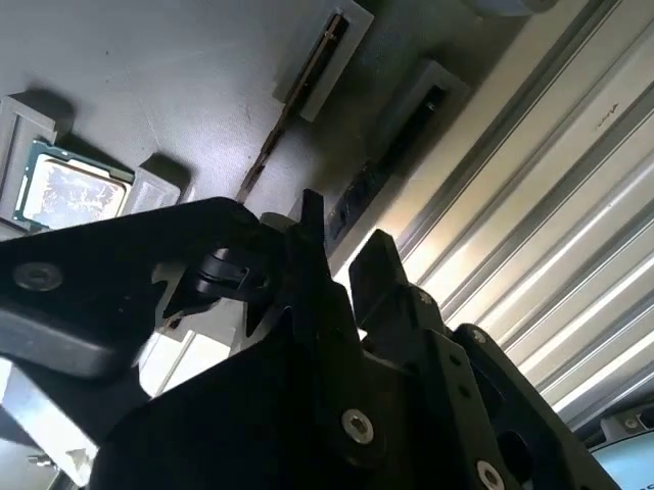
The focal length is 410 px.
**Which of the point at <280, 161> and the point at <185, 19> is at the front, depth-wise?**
The point at <185, 19>.

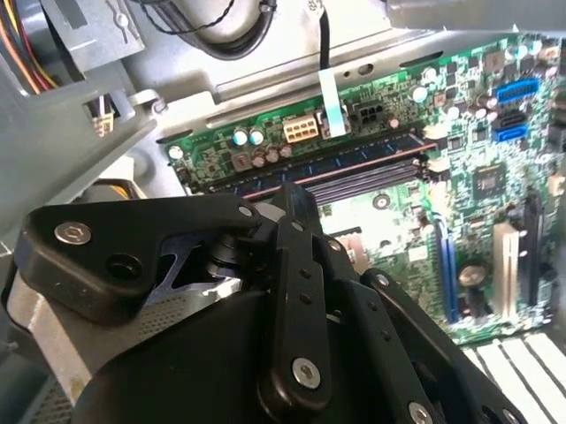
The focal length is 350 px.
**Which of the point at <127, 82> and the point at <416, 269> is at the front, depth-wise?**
The point at <127, 82>.

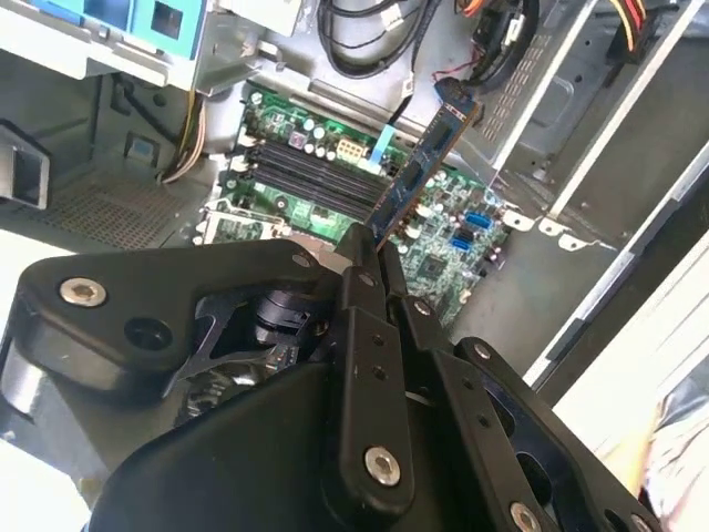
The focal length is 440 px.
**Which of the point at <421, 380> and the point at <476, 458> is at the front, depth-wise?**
The point at <476, 458>.

